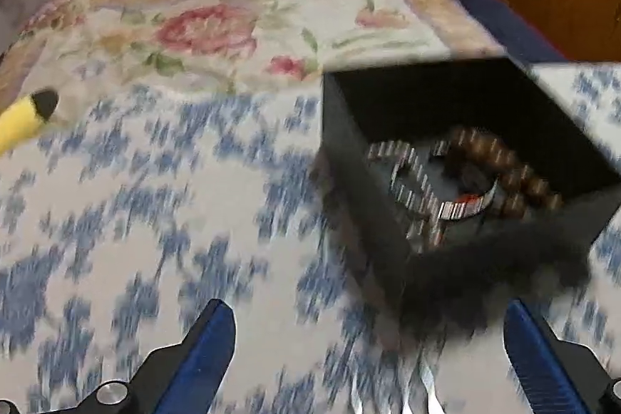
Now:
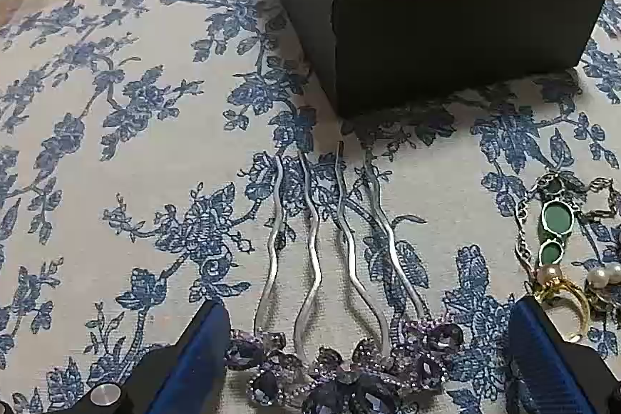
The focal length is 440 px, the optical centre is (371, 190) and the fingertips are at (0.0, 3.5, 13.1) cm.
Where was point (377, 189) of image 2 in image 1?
[429, 383]
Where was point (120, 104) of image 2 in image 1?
[192, 275]
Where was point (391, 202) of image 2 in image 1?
[440, 391]
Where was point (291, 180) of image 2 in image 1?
[361, 373]
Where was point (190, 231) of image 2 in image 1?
[279, 413]
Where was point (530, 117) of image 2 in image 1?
[549, 306]
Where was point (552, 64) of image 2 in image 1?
[571, 254]
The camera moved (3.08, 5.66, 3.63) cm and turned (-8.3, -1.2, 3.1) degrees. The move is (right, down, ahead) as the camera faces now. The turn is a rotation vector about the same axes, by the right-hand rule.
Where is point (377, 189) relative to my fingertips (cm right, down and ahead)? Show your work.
Same point in image 1: (429, 383)
Lens distortion: too large to triangulate
Depth ≈ 15.2 cm
Right of the camera = (x − centre x) × depth / focal length = (377 − 371) × 15.2 / 440 = 0.2 cm
Down from the camera = (y − centre y) × depth / focal length = (189 − 190) × 15.2 / 440 = 0.0 cm
Offset = (right, down, depth) − fingertips = (0.2, 0.0, 15.2) − (0.0, 3.5, 13.1) = (0.2, -3.5, 2.1) cm
Would closing now pinch that exact spot? no
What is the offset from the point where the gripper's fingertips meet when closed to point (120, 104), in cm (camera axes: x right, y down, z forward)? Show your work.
Same point in image 1: (192, 275)
Lens distortion: too large to triangulate
Depth ≈ 17.4 cm
Right of the camera ≈ -11.4 cm
Down from the camera ≈ -3.9 cm
Offset = (right, down, depth) − fingertips = (-11.4, -3.9, 17.4) − (0.0, 3.5, 13.1) = (-11.4, -7.4, 4.3) cm
Would closing now pinch that exact spot? no
